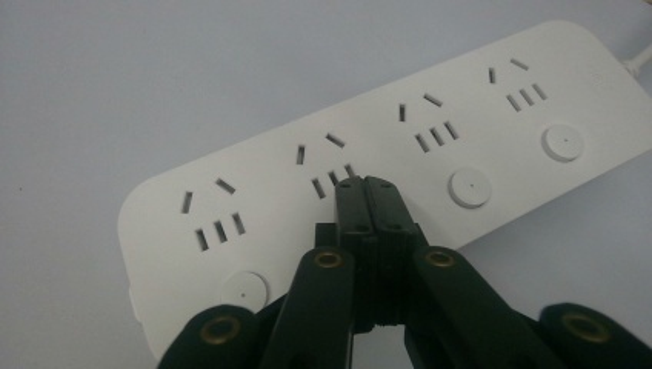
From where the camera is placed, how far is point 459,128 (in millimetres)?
126

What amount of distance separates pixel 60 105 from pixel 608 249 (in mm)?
261

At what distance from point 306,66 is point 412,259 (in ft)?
0.430

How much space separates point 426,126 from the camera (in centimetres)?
12.6

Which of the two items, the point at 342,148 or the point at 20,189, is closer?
the point at 342,148

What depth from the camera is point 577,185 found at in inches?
4.72

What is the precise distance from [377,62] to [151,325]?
0.499 ft

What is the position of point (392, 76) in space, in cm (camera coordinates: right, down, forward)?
(3.5, -5.6, 17.2)

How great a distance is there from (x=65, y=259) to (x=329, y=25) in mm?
167

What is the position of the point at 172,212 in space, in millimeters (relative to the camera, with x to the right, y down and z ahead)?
(-51, 10, 112)

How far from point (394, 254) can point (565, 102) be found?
0.110 m

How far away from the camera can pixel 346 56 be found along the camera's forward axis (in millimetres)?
175

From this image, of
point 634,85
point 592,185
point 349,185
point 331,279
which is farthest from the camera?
point 592,185

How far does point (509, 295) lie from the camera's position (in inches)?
5.41

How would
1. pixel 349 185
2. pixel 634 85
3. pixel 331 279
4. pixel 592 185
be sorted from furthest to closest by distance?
1. pixel 592 185
2. pixel 634 85
3. pixel 349 185
4. pixel 331 279

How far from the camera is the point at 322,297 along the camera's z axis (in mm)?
58

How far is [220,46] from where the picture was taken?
17.5 centimetres

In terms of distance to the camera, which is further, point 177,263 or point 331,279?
point 177,263

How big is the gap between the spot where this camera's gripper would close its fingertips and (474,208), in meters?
0.043

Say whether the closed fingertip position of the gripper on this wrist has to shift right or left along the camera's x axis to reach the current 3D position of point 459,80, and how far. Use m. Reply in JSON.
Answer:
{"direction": "right", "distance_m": 0.044}

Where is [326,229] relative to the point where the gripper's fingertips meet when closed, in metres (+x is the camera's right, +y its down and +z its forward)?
(-0.008, 0.006, -0.019)

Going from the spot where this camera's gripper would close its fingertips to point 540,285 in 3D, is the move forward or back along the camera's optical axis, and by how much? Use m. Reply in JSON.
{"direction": "forward", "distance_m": 0.027}

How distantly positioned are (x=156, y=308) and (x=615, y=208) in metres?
0.193

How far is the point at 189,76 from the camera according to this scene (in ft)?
0.552

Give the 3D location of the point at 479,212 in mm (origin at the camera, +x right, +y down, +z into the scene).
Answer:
(53, 10, 115)

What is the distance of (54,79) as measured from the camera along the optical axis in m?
0.165

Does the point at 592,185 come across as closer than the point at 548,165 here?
No
